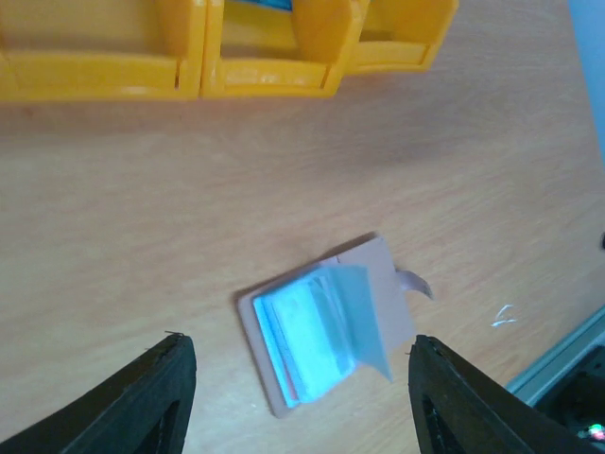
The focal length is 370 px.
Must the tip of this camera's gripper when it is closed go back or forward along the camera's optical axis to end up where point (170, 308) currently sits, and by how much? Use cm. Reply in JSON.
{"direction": "forward", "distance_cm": 17.0}

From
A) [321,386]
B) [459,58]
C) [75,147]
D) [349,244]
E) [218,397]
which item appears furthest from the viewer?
[459,58]

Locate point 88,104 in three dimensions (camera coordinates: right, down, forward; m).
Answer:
(-0.145, -0.082, 0.252)

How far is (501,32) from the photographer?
20.31 inches

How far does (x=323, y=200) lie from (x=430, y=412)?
0.26 meters

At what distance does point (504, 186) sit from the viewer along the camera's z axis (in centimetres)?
48.2

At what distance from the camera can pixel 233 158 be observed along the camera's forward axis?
0.987ft

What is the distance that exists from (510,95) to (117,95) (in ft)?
1.66

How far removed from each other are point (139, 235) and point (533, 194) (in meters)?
0.51

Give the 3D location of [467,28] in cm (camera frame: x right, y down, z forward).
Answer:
(21.9, -25.4, 47.8)

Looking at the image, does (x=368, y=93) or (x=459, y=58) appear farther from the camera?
(x=459, y=58)

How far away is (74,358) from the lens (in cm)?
23.4

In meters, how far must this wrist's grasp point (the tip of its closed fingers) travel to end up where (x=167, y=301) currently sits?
0.20

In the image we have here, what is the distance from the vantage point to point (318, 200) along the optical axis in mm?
337

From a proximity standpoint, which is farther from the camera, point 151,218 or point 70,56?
point 151,218

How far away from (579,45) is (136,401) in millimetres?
849

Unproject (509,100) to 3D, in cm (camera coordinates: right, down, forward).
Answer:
(29.1, -17.1, 50.9)

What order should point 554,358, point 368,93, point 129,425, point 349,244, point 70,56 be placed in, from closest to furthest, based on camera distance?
point 129,425 → point 70,56 → point 349,244 → point 368,93 → point 554,358

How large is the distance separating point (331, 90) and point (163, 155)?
0.490ft

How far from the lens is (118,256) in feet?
0.83

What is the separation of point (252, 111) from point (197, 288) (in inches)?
6.01

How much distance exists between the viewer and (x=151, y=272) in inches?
10.31

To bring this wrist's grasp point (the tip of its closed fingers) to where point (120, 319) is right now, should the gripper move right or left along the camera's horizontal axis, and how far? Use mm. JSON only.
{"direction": "left", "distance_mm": 122}

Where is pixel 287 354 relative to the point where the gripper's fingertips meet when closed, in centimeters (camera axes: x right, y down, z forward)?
(-1.0, 7.0, 19.9)

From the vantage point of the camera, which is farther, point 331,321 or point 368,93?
point 368,93

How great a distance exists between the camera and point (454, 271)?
0.42 m

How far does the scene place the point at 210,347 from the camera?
0.28 meters
